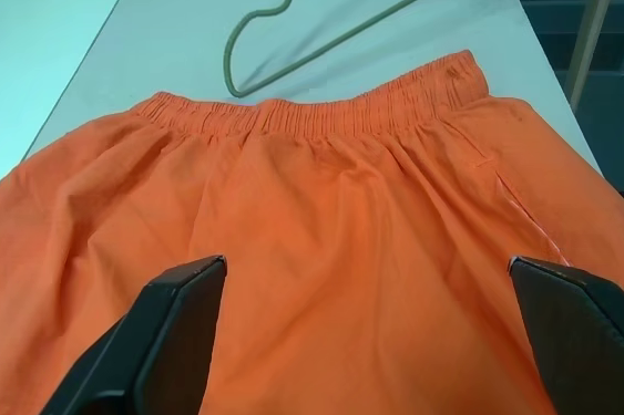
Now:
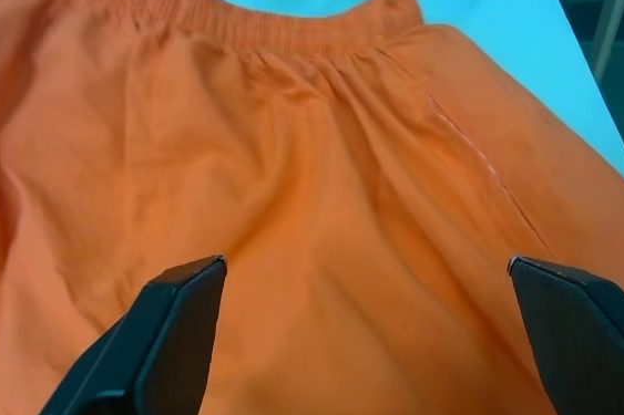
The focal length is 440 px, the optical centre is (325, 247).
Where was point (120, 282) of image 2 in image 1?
hidden
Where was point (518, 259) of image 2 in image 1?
on the gripper
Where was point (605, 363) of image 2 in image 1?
on the gripper
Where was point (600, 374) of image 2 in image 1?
on the gripper
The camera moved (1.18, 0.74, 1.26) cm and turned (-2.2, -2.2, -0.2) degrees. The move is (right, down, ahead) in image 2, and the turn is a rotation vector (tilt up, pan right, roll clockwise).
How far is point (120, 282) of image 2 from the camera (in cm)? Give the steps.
In image 1: hidden, so can't triangulate
Depth ≈ 15.7 cm
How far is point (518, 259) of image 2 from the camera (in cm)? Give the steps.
In image 1: it moves with the camera, so can't triangulate
Depth ≈ 10.4 cm
